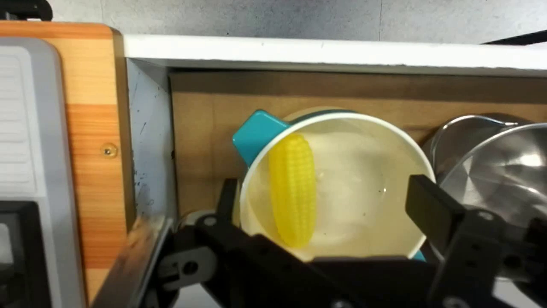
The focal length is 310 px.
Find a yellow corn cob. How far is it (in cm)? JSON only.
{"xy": [293, 193], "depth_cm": 22.6}
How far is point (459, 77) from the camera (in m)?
0.24
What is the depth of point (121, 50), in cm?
15.9
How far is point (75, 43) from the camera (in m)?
0.15
